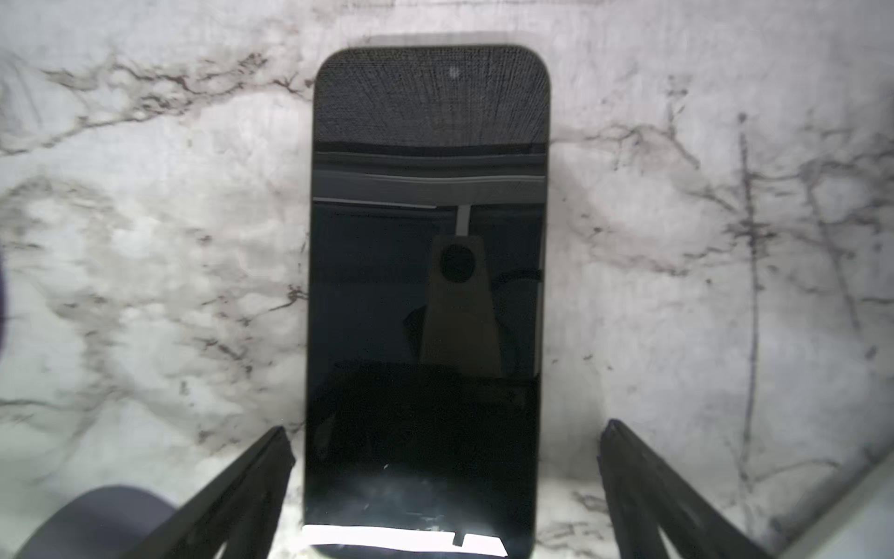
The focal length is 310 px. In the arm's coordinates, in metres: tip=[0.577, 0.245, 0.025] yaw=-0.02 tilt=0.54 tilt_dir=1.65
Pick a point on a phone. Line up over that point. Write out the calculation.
Phone: pixel (429, 242)
Where the gripper would land: (430, 444)
Error right in the image ≈ 0.000 m
Error up in the image ≈ 0.058 m
Image right, in the arm's axes = (cos(yaw), sin(yaw)) = (cos(-0.02), sin(-0.02)) = (1.000, -0.020)
Image up, in the arm's axes = (-sin(yaw), cos(yaw)) = (0.020, 1.000)
Move = error right × image right + error up × image up = 0.000 × (1.000, -0.020) + 0.058 × (0.020, 1.000) = (0.001, 0.058) m
Target = tip + move = (0.577, 0.245) + (0.001, 0.058) = (0.578, 0.303) m
Distance to move = √(0.001² + 0.058²) = 0.058 m
Already lined up (within 0.02 m)? 0.058 ≥ 0.02, so no
